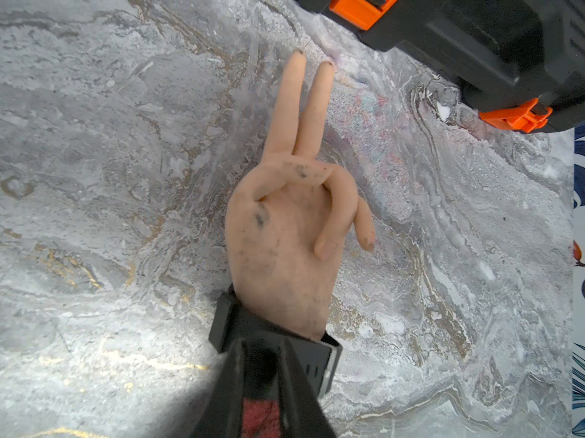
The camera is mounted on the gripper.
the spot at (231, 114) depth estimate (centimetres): 18.2
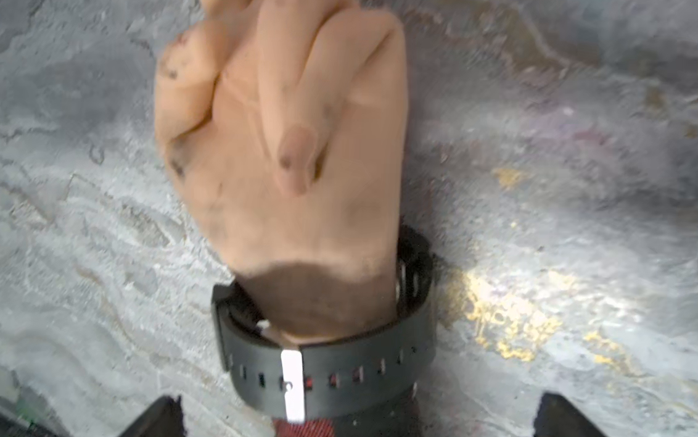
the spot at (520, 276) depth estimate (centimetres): 15.6
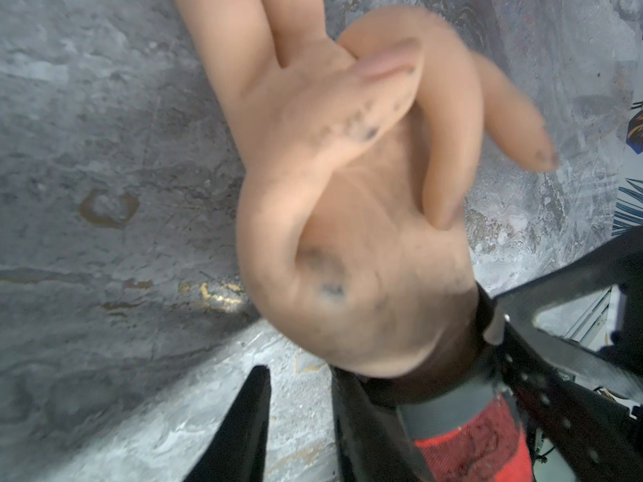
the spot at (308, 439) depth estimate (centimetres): 14.3
